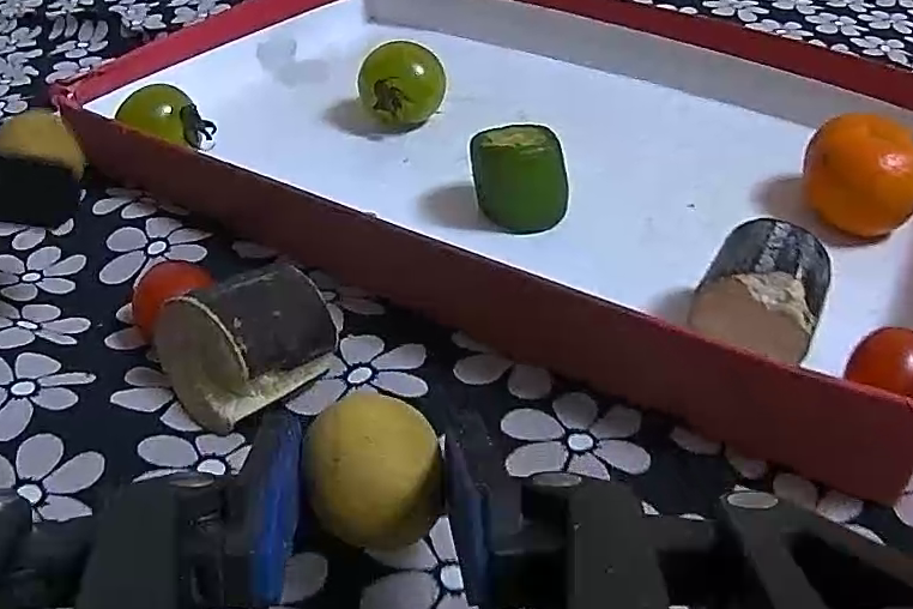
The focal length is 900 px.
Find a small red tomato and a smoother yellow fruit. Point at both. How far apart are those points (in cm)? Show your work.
Small red tomato: at (895, 363), depth ≈ 18.7 cm
Smoother yellow fruit: at (369, 465), depth ≈ 13.0 cm
Gap in the image plane ≈ 12.6 cm
Depth gap = 18.7 - 13.0 = 5.7 cm
Distance = √(gap in the image plane² + depth gap²) = √(12.6² + 5.7²) = 13.8 cm
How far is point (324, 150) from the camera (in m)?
0.346
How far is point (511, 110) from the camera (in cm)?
36.3
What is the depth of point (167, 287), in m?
0.242
